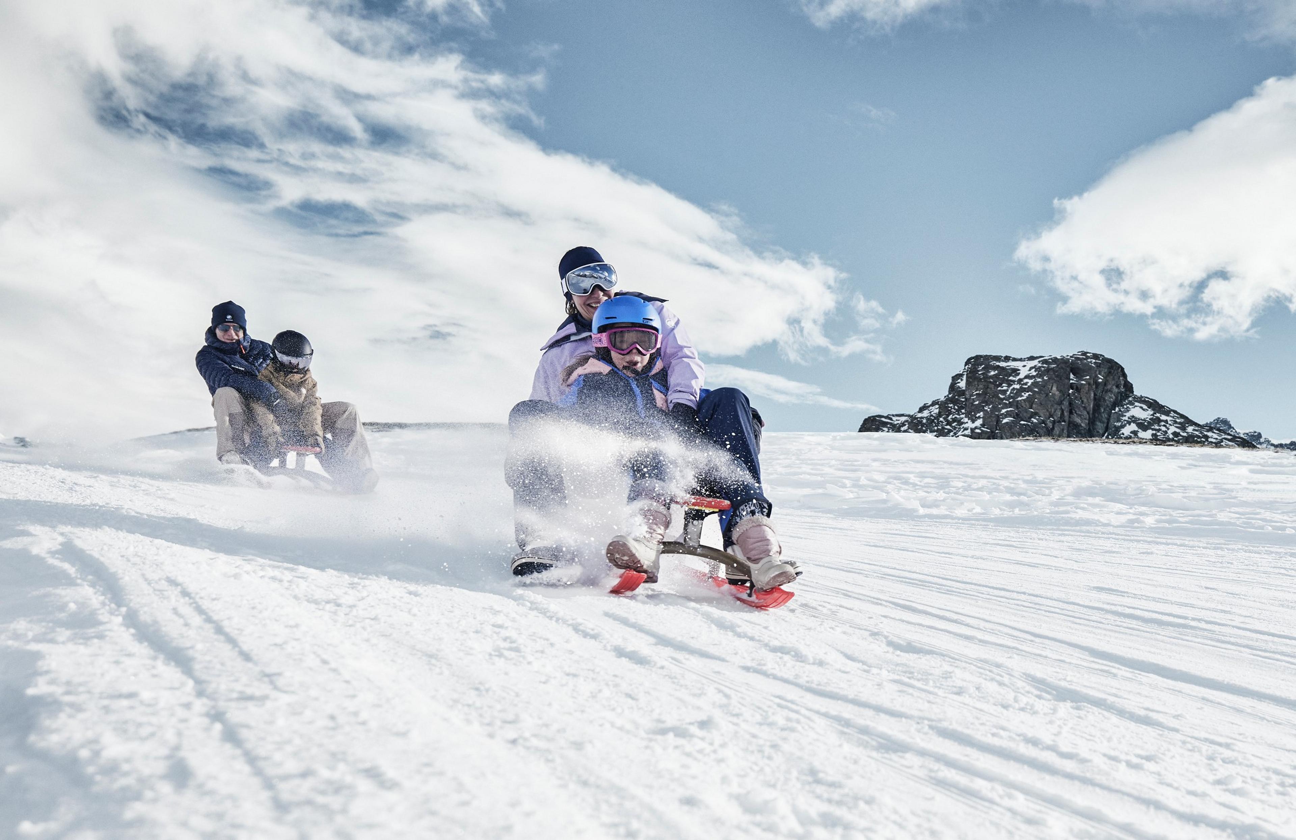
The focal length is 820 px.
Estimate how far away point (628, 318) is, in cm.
303.8
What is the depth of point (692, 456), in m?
2.95
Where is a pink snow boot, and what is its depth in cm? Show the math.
Pixel: (642, 541)
Opposite edges: (630, 569), (660, 502)
Span in the image = √((660 − 630)² + (569 − 502)²) = 73 px
True span ≈ 23.3 cm
Depth = focal length × true span ÷ span in the image = 820 × 23.3 ÷ 73 = 261.7 cm
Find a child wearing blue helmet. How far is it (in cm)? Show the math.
Pixel: (644, 417)
Opposite edges: (577, 358), (758, 589)
Span in the image = √((758 − 577)² + (589 − 358)²) = 293 px
True span ≈ 107.8 cm
Depth = focal length × true span ÷ span in the image = 820 × 107.8 ÷ 293 = 301.7 cm
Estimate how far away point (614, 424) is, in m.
3.02
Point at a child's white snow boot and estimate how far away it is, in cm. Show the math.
Pixel: (761, 552)
Opposite edges: (743, 520), (780, 585)
Span in the image = √((780 − 743)² + (585 − 520)²) = 75 px
True span ≈ 24.4 cm
Depth = focal length × true span ÷ span in the image = 820 × 24.4 ÷ 75 = 266.8 cm
